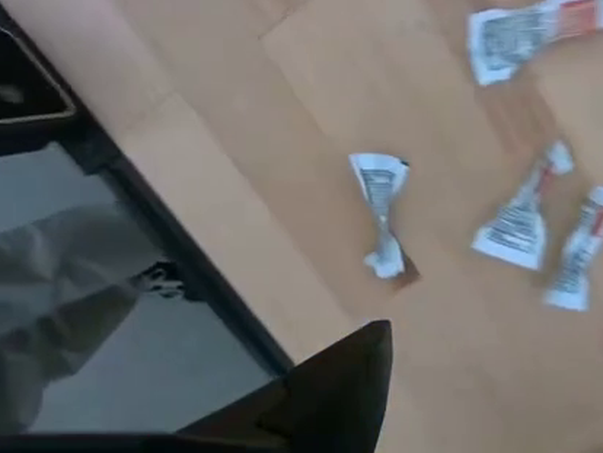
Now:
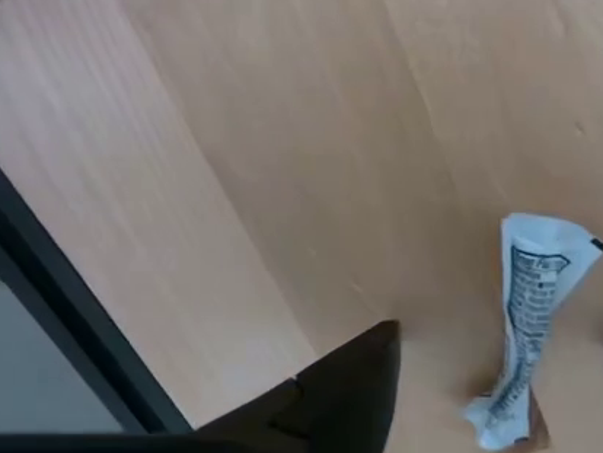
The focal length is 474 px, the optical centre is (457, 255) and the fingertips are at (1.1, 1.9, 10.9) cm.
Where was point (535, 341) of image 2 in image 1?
[382, 210]
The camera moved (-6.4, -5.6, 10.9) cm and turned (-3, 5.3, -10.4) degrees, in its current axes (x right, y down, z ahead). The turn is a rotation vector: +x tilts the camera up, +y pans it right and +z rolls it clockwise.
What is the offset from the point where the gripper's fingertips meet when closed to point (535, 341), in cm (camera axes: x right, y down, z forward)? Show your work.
Same point in image 1: (382, 210)
Lens distortion: small
With the camera's turn undone = (382, 210) rotated by (3, -5.3, 10.4) degrees = (348, 167)
Disparity in x = 348 - 535 = -187 px
Pixels from centre = 348 - 457 = -109 px
Depth = (focal length * move right - pixels from centre * move ahead) / disparity = (474 * (-6.4) - (-109) * 10.9) / (-187) = (-3033.6 - (-1188.1)) / (-187) = -1845.5 / (-187) = 9.9 cm
Right of the camera = (x - centre x) * depth / focal length = (535 - 457) * 9.9 / 474 = 1.6 cm
Down from the camera = (y - centre y) * depth / focal length = (341 - 255) * 9.9 / 474 = 1.8 cm
From the fingertips = (right, down, depth) - fingertips = (1.6, 1.8, 9.9) - (1.1, 1.9, 10.9) = (0.5, -0.1, -1.0) cm
Between the fingers? yes
